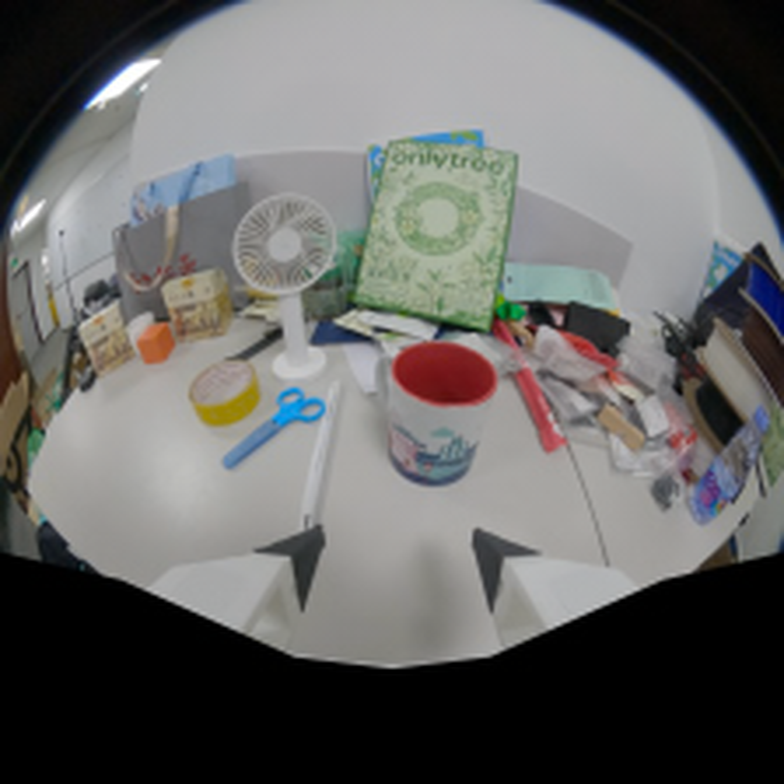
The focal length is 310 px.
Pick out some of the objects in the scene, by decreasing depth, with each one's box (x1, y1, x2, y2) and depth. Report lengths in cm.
1. small beige box: [161, 270, 234, 343]; 39.7 cm
2. gray paper bag: [112, 182, 248, 322]; 37.5 cm
3. orange cube: [136, 322, 175, 364]; 36.9 cm
4. clear plastic bag: [441, 332, 522, 378]; 34.7 cm
5. yellow tape roll: [189, 360, 259, 427]; 34.1 cm
6. clear plastic bag: [532, 326, 606, 382]; 33.0 cm
7. blue scissors: [224, 388, 326, 469]; 31.1 cm
8. clear plastic bag: [539, 371, 598, 424]; 29.8 cm
9. clear plastic bag: [564, 416, 609, 448]; 29.2 cm
10. red and white mug: [378, 343, 497, 486]; 28.0 cm
11. white handheld fan: [234, 192, 336, 382]; 26.3 cm
12. white pen: [301, 382, 340, 528]; 25.4 cm

